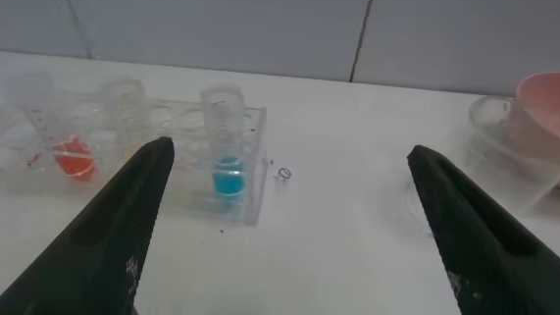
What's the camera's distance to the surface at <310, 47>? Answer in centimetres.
43.8
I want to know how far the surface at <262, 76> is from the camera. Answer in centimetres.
47.1
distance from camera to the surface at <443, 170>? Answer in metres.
0.106
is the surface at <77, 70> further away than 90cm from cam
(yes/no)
No
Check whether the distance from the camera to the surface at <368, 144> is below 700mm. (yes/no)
Yes
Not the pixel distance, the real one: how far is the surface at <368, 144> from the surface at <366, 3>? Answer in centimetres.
17.1
